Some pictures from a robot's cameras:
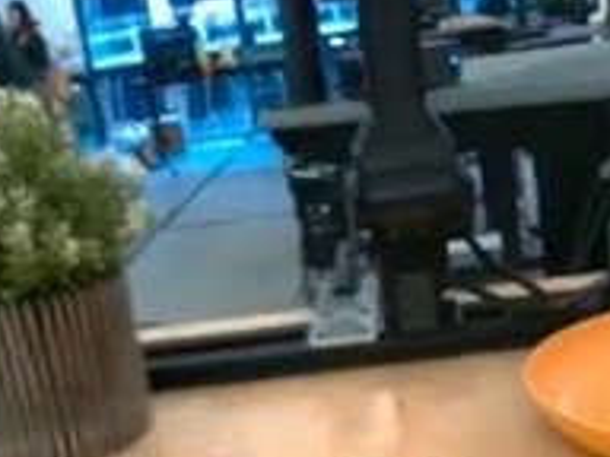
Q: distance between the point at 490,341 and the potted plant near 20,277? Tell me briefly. Somewhere around 34.5 cm.
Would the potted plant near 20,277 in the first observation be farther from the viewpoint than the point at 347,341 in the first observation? No
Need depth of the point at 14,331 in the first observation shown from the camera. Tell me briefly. That's 62.7 cm.
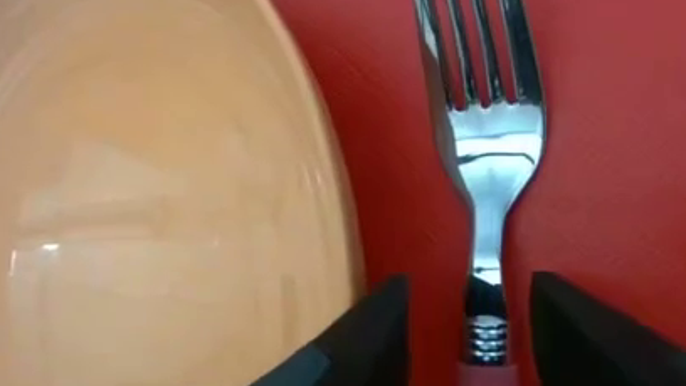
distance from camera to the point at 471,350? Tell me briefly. It's roughly 11.9 cm from the lens.
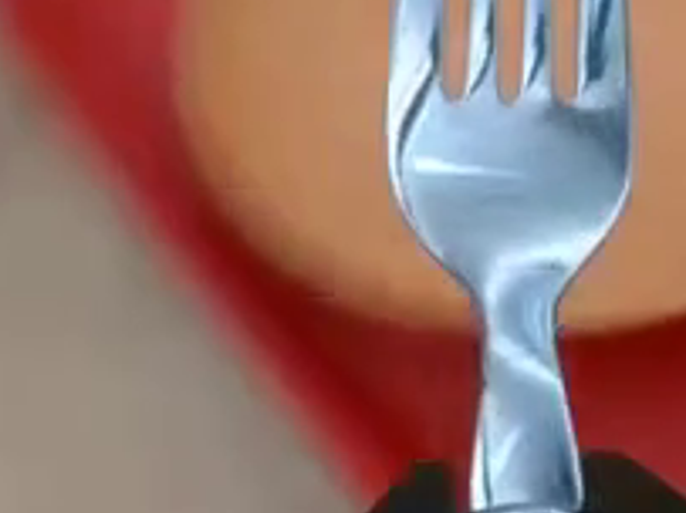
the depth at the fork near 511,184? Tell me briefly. Looks like 11.5 cm.
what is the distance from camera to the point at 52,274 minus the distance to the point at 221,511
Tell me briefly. Depth difference is 5.7 cm.
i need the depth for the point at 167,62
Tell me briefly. The depth is 38.6 cm.
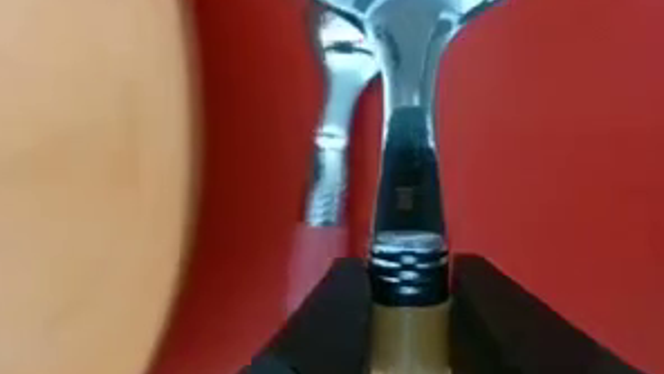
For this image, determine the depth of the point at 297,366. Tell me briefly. It's roughly 7.1 cm from the lens.
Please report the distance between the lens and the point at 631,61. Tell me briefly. Approximately 15.6 cm.
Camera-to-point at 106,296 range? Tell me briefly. 21.0 cm or so.
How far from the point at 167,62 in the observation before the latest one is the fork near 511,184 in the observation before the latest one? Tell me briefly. roughly 28.8 cm
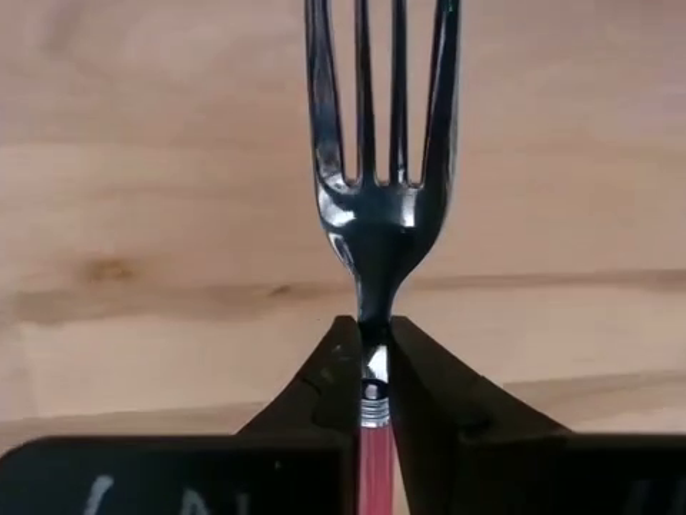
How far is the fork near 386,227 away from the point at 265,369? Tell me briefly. Looks like 9.4 cm.
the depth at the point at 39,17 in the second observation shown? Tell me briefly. It's about 19.9 cm away.
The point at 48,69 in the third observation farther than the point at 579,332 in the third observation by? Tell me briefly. It's 10.0 cm farther away.
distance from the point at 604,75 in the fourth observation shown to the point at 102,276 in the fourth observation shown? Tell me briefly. Close to 14.7 cm.
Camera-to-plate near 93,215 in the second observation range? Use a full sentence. The plate near 93,215 in the second observation sits about 19.4 cm away.
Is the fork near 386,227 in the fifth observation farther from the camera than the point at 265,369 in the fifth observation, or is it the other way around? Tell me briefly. The point at 265,369 in the fifth observation is further.
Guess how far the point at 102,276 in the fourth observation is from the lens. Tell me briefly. Roughly 21.3 cm.
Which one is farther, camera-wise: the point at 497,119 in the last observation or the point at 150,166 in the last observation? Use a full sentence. The point at 497,119 in the last observation is more distant.
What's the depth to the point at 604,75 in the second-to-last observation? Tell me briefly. It's roughly 15.8 cm from the lens.
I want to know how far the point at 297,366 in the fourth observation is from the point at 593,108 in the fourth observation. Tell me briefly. 11.4 cm or so.
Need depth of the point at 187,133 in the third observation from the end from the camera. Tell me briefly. It's 36.5 cm away.
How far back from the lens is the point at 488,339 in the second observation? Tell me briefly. 11.7 cm.
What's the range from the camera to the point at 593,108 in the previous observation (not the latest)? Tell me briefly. 16.0 cm, roughly.
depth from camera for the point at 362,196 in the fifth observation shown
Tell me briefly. Somewhere near 10.5 cm.
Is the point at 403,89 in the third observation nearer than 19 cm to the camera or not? Yes
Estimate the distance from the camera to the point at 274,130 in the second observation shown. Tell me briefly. Approximately 14.8 cm.
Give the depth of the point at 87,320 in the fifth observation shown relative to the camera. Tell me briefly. That's 15.3 cm.
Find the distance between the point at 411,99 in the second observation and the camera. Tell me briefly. Estimated at 14.3 cm.
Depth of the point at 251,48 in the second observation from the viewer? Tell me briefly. 15.0 cm, roughly.
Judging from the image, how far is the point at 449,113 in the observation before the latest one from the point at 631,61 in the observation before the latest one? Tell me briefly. Roughly 4.1 cm in a straight line.
